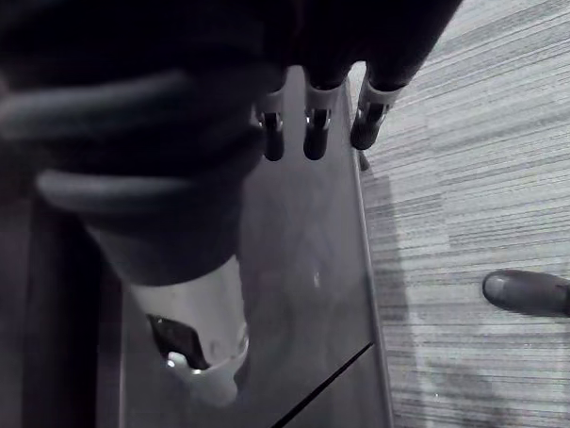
depth from camera for pixel <391, 159>
1. 1695 mm
2. 612 mm
3. 1018 mm
-> 2
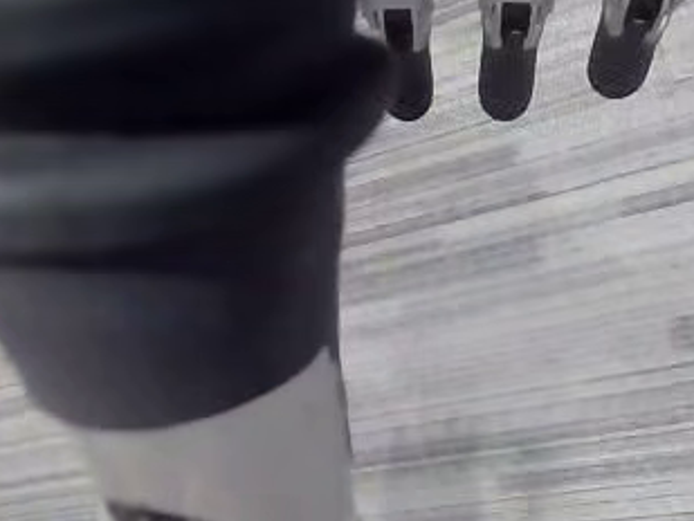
depth from camera for pixel <398, 259>
1. 1492 mm
2. 717 mm
-> 2
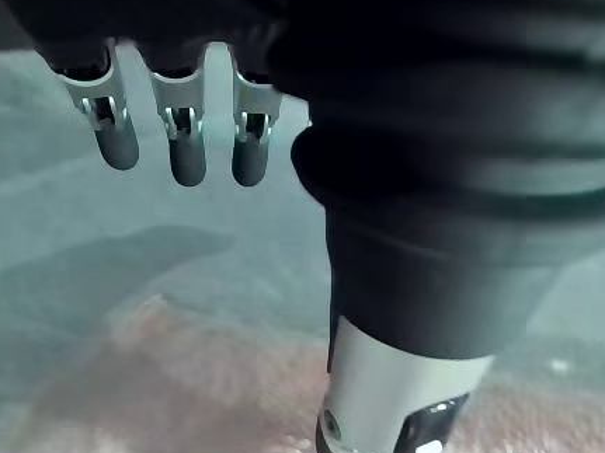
depth from camera for pixel <368, 314>
1. 313 mm
2. 74 mm
3. 152 mm
-> 2
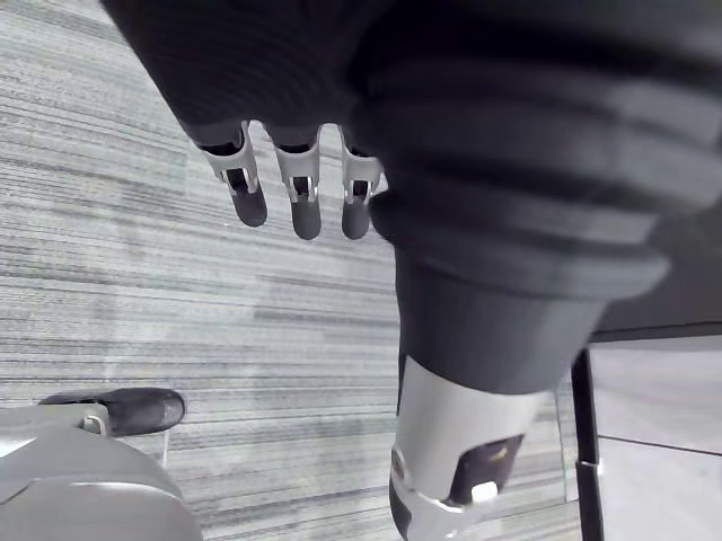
depth from camera for pixel <518, 229>
1. 25 mm
2. 48 mm
-> 2
